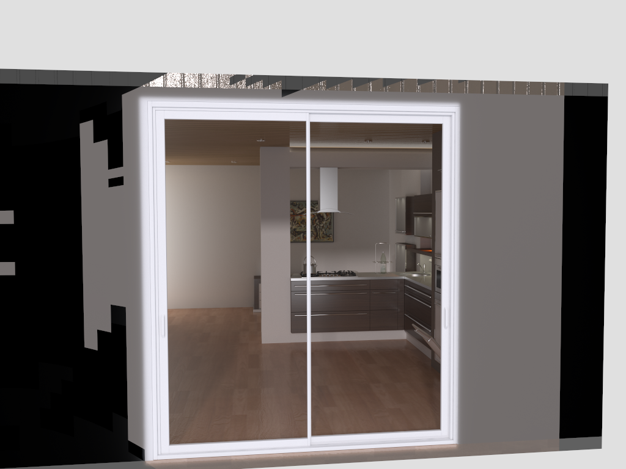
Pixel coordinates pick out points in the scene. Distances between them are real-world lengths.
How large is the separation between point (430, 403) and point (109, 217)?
332 centimetres

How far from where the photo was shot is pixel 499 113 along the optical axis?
4.14m

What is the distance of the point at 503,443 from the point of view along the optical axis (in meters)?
4.25

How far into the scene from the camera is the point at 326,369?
6.24 meters

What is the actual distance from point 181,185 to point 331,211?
12.4 ft

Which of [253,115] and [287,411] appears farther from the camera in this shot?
[287,411]

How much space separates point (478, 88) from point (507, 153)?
1.78ft

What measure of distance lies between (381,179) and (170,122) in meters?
5.87

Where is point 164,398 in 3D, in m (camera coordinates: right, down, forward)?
(-1.09, 1.20, 3.97)

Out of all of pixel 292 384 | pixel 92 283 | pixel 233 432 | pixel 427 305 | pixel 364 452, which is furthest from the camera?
pixel 427 305

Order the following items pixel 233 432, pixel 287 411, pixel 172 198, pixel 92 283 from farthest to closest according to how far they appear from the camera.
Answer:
pixel 172 198 > pixel 287 411 > pixel 233 432 > pixel 92 283

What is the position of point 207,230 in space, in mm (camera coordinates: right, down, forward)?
(-1988, -75, 10222)

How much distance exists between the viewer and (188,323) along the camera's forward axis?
886 cm

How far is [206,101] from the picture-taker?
153 inches

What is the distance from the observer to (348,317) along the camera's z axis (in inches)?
296

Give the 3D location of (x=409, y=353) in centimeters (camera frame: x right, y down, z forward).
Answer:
(123, 152, 690)

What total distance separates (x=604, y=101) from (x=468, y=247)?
1.57 metres

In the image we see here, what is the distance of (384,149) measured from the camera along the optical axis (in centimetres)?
758

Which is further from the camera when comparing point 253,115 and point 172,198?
point 172,198

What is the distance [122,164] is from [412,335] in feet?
15.4

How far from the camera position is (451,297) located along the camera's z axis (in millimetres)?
4178

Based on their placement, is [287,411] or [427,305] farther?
[427,305]

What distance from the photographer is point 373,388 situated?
5.56m
